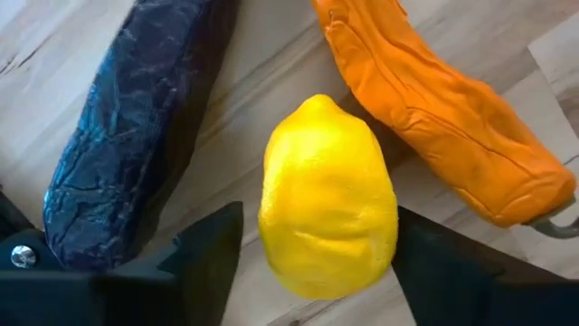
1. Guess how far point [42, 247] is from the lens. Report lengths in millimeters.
roughly 116 mm
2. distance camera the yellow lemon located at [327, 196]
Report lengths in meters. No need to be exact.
roughly 0.08 m
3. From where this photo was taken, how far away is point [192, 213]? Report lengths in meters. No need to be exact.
roughly 0.13 m
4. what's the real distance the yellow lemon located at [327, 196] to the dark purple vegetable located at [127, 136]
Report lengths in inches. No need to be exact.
roughly 3 in
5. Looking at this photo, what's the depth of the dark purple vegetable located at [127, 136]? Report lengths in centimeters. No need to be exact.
roughly 9 cm
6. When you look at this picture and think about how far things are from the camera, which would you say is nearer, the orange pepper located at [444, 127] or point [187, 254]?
point [187, 254]
